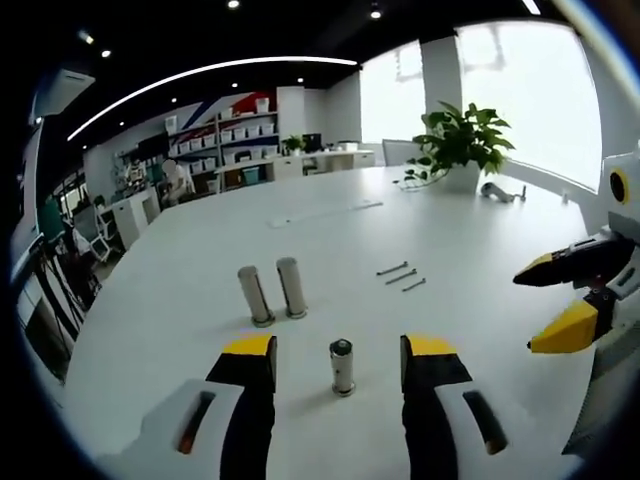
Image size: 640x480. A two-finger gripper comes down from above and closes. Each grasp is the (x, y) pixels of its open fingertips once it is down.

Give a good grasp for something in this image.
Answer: [[272, 288], [311, 285]]

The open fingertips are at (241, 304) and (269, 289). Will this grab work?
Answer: Yes

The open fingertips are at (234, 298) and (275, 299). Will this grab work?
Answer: Yes

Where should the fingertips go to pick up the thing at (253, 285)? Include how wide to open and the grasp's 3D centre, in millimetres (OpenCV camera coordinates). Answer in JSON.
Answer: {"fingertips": [[235, 302], [274, 290]], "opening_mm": 41, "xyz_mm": [-77, 51, 195]}

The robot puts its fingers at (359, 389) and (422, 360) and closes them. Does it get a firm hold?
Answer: No

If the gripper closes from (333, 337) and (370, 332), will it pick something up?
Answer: No

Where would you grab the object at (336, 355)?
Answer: [[307, 384], [372, 356]]

